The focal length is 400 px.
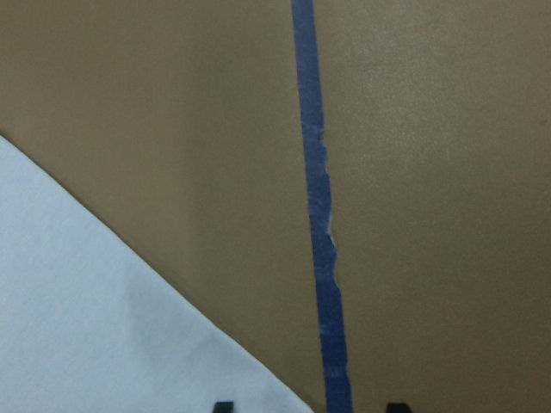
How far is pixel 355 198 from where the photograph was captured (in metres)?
0.166

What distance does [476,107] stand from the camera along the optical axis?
16.2cm

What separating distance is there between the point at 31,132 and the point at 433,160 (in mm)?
200

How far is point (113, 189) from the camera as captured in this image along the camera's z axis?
0.631 feet

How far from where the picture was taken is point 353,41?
17.9 cm

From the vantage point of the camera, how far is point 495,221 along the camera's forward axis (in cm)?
15.3

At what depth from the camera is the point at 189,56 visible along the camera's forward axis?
0.196 meters

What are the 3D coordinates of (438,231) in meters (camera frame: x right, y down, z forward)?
(0.064, 0.011, 0.157)

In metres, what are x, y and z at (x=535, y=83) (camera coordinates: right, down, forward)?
(0.103, -0.049, 0.159)

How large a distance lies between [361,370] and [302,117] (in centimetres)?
10.8

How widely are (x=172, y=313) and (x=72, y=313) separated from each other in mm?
51

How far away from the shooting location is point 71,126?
0.670 ft

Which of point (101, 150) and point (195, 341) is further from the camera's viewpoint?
point (101, 150)

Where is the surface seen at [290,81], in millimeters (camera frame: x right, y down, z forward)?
(6, -57, 182)

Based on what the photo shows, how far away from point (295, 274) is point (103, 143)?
0.380ft

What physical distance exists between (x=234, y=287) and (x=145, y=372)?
54mm

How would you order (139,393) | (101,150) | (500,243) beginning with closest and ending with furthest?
(500,243) → (139,393) → (101,150)

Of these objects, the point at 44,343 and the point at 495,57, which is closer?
the point at 495,57

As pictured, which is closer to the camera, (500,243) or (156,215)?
(500,243)

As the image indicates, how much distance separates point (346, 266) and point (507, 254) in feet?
0.198

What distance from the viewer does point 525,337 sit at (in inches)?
5.68

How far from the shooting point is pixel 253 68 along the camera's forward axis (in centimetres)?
18.7

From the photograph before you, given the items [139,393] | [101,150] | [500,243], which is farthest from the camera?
[101,150]
